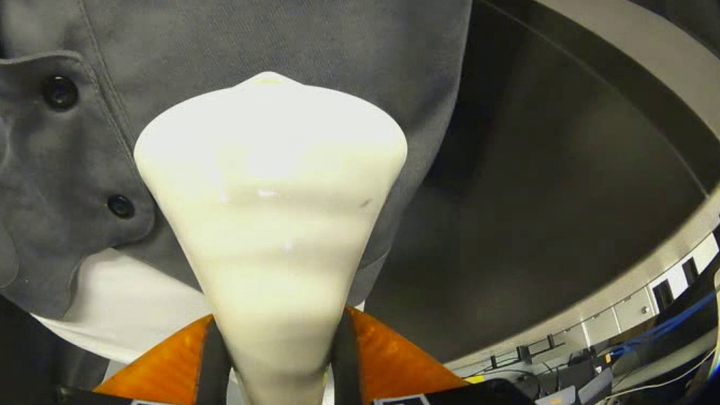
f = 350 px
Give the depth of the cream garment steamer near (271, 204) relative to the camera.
12.1 cm
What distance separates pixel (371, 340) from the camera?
12.4 cm
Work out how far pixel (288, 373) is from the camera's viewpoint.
12.0 cm
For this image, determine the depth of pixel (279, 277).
12.2 cm
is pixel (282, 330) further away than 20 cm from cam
No
